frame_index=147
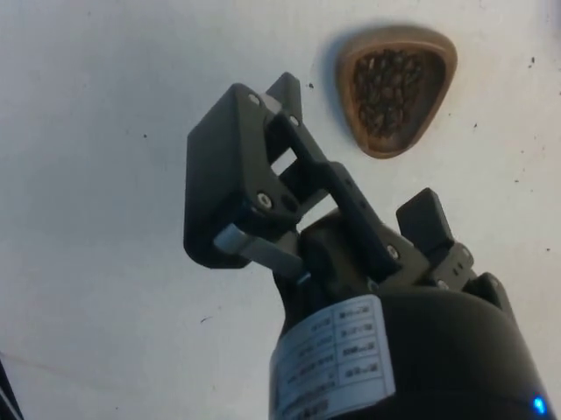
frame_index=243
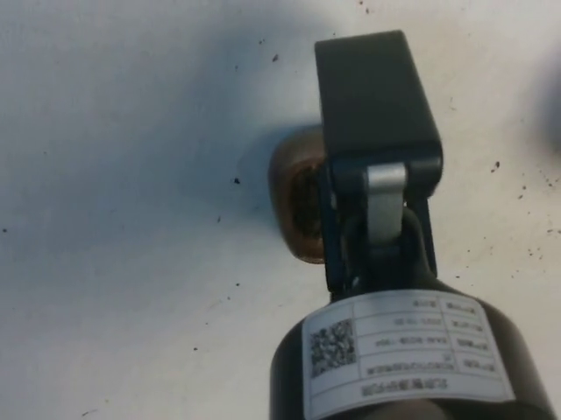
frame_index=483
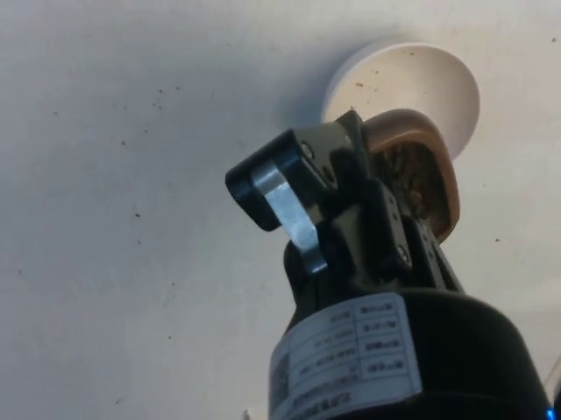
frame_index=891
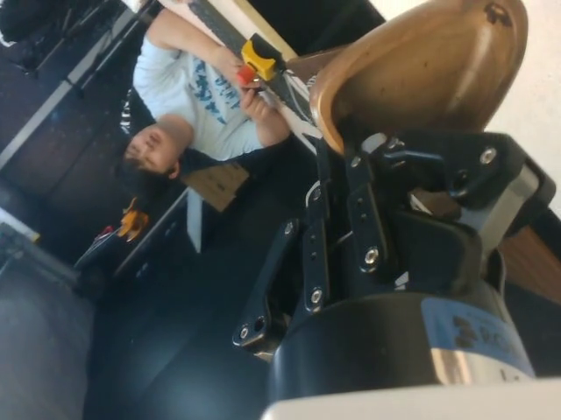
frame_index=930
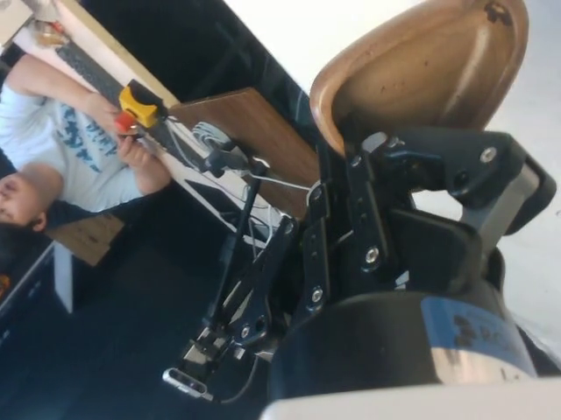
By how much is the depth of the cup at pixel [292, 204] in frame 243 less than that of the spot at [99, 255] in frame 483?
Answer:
8.6 inches
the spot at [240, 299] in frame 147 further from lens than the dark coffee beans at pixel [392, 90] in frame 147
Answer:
yes
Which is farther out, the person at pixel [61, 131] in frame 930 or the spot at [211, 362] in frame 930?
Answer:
the person at pixel [61, 131] in frame 930
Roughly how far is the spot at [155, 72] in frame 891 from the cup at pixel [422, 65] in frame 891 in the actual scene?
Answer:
65.1 inches
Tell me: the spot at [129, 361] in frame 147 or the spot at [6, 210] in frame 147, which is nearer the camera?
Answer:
the spot at [6, 210] in frame 147
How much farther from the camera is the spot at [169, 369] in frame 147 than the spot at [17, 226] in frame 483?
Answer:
5.4 inches
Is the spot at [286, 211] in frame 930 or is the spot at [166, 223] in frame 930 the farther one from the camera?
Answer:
the spot at [166, 223] in frame 930
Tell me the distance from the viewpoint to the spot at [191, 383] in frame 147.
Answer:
24.5 inches
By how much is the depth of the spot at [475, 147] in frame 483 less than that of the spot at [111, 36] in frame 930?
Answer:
24.2 inches
